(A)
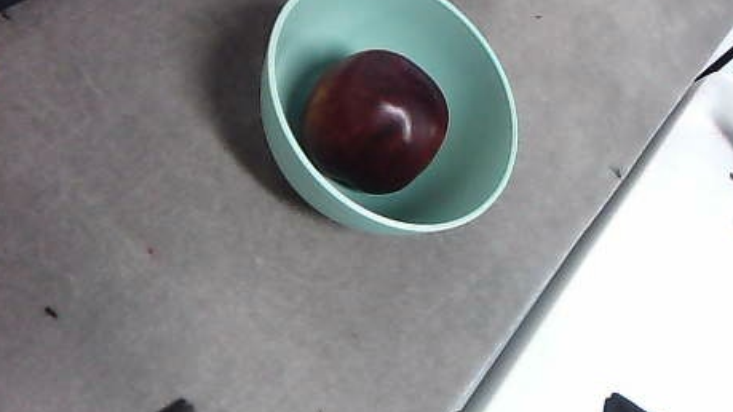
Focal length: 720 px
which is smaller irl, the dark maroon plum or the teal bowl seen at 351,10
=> the dark maroon plum
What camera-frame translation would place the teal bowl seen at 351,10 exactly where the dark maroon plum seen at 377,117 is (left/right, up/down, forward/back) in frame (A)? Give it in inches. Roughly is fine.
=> right 0 in, down 2 in, back 1 in
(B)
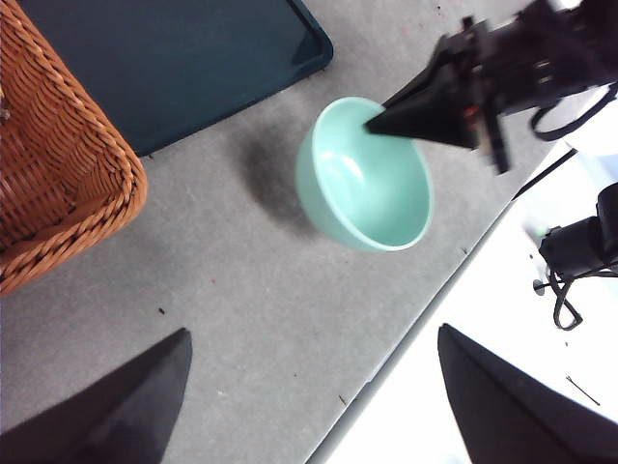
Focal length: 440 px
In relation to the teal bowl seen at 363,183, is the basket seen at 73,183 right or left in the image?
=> left
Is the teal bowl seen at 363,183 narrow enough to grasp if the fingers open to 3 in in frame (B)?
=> no
